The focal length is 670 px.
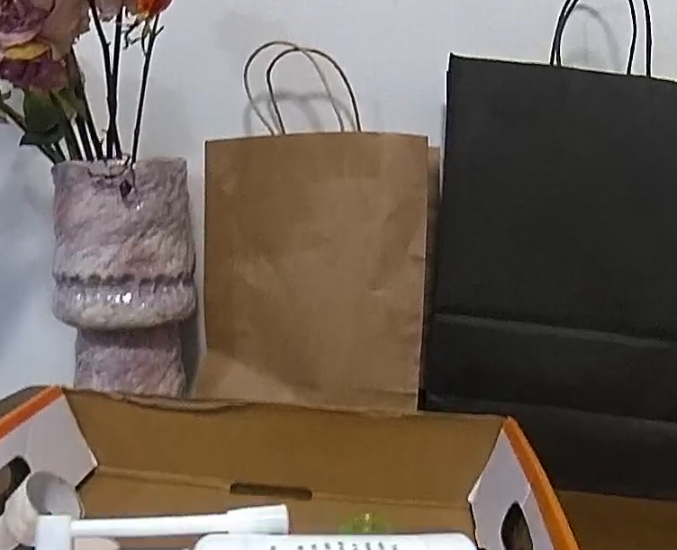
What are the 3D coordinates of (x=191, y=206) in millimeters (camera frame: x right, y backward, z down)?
(-143, -650, -70)

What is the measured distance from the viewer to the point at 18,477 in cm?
37.5

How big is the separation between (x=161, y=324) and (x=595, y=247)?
0.377 meters

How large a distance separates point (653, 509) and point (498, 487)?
0.164 meters

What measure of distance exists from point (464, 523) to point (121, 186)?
378 mm

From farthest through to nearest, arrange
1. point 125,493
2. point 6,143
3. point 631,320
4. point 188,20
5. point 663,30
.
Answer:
point 6,143
point 188,20
point 663,30
point 631,320
point 125,493

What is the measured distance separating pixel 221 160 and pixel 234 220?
5.8cm

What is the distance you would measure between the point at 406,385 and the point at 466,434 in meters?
0.114

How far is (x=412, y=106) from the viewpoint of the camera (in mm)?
606

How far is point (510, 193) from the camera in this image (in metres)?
0.493

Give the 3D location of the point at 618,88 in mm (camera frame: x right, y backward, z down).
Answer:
(215, -469, -149)

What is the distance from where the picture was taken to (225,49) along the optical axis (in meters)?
0.631

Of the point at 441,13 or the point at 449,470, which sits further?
the point at 441,13

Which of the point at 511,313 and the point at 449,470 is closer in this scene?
the point at 449,470

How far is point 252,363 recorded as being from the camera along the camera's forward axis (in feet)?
1.956

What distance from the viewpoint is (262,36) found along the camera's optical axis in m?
0.622

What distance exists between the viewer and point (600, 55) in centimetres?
56.7

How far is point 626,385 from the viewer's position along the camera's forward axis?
1.582 feet

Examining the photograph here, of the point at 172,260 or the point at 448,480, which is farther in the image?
the point at 172,260

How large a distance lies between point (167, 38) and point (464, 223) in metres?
0.360

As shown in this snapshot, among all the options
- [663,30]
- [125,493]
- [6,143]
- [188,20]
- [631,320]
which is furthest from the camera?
[6,143]

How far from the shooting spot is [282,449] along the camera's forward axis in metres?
0.459

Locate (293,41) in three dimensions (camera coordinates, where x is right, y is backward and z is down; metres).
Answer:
(-0.037, -0.618, -0.226)
